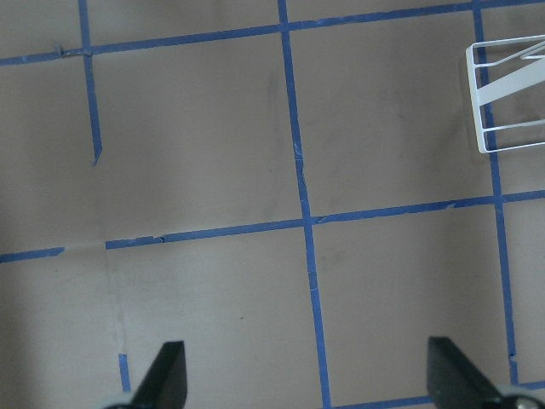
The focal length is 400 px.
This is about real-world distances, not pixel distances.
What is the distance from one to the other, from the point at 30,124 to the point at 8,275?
0.189 meters

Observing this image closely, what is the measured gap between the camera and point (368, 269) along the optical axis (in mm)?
492

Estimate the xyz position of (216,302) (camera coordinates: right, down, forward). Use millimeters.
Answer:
(-72, 121, 492)

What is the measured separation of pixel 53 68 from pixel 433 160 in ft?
1.574

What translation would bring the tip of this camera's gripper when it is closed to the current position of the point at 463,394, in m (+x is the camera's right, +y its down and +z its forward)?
(0.044, -0.002, -0.044)

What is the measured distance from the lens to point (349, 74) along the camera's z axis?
0.485 m

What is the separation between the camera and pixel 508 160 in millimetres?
489

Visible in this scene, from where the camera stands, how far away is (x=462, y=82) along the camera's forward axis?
48.6cm

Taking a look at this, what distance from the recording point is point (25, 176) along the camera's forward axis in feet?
1.597

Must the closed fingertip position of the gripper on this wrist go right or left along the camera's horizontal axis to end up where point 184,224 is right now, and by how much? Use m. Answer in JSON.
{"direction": "left", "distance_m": 0.123}

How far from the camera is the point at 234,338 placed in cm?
49.4

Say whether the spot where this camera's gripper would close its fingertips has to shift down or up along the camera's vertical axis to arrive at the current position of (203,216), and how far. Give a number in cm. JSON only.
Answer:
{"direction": "up", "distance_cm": 4.2}

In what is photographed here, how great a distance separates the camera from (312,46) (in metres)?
0.484

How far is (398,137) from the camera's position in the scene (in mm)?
488

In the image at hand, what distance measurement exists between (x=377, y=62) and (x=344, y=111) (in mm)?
72

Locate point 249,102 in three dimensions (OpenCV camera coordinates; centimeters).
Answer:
(-3.0, -12.5, 48.6)

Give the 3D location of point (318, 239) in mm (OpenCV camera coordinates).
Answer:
(54, 43, 491)

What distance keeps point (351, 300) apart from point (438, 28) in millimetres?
351

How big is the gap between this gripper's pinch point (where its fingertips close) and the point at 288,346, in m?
0.355

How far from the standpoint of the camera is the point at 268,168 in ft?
1.601

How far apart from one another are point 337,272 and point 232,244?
13.6 cm

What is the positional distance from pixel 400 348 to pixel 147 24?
50.8cm
